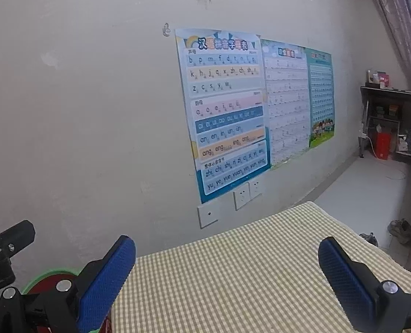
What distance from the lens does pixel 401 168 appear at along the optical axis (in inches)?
60.33

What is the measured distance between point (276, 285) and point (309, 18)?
133.4cm

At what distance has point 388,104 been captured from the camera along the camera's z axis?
1719 mm

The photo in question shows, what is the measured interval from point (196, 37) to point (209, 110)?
0.249 meters

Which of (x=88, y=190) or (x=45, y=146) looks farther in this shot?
(x=88, y=190)

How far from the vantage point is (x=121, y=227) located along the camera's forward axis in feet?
2.005

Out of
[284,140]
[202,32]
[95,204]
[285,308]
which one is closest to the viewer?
[285,308]

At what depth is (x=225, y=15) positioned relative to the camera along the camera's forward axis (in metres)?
0.674

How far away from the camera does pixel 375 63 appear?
68.80 inches

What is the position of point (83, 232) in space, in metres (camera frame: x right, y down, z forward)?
(-0.340, 0.175, 0.538)

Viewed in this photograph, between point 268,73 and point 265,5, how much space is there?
1.078 ft

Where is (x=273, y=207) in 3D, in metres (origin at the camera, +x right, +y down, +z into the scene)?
(0.333, 0.205, 1.071)

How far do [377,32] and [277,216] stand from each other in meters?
2.487

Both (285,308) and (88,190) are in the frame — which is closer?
(285,308)

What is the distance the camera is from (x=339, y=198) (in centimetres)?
134.2

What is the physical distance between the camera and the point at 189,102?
2.207 feet

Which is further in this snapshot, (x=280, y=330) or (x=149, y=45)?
(x=149, y=45)

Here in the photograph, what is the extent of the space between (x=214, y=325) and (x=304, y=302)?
15.6cm

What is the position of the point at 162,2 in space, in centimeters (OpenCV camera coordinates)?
(-13.9, -48.7, 53.3)

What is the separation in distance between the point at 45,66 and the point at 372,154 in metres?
2.601

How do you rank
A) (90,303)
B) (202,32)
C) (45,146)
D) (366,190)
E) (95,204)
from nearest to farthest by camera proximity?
(90,303), (45,146), (95,204), (202,32), (366,190)

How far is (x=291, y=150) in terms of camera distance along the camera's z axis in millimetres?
1077

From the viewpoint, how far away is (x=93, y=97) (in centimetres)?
49.9
